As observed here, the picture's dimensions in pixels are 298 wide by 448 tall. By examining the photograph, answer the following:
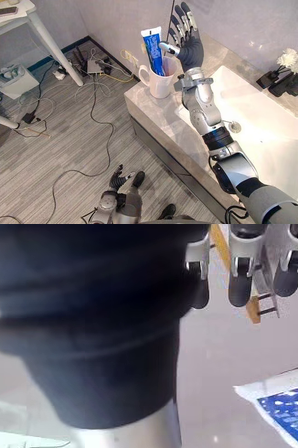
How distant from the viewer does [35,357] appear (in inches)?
2.64

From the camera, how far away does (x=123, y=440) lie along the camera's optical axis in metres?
0.08

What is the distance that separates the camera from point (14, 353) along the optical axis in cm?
6.2

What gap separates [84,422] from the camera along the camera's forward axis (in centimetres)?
7.5

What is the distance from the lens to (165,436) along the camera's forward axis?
0.09m

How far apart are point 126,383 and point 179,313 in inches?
0.90

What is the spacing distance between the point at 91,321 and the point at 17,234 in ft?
0.07

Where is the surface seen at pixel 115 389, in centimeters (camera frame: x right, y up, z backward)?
(-0.8, -1.4, -7.3)

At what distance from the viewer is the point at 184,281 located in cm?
6.7

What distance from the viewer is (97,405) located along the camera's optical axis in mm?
74

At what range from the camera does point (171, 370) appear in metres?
0.08

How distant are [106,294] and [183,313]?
0.02 metres

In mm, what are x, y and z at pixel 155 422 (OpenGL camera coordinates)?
(2, -26, -82)

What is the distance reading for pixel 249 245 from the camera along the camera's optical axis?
15.1cm

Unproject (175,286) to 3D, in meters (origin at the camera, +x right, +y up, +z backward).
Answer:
(0.007, 0.011, -0.066)

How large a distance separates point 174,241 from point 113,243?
0.046ft
